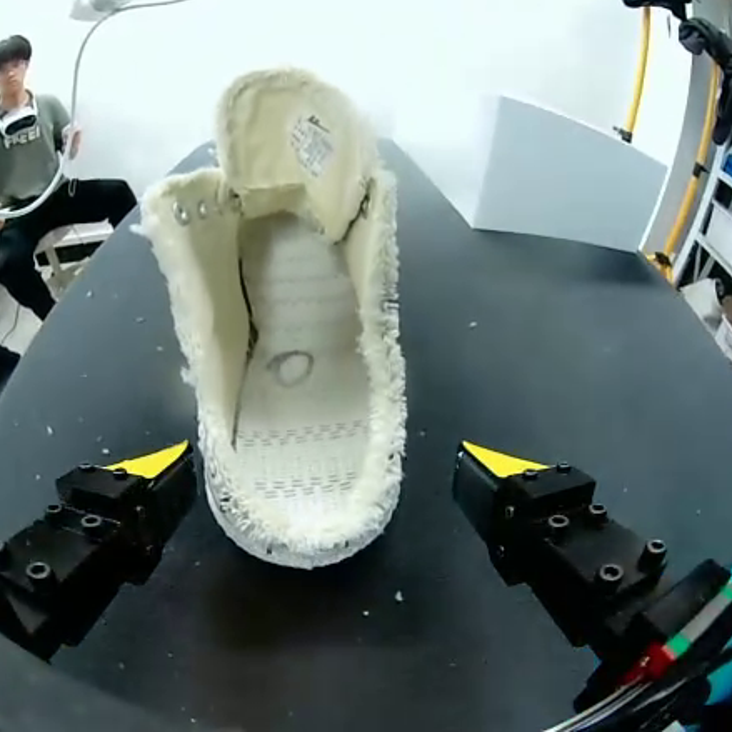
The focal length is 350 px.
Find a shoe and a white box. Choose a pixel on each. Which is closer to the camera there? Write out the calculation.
Shoe: pixel (294, 334), depth: about 19.2 cm
White box: pixel (579, 174), depth: about 28.0 cm
Comparison: 19.2 < 28.0
Answer: shoe
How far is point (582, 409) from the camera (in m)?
0.167
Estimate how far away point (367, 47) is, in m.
1.107
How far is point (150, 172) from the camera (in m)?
1.435
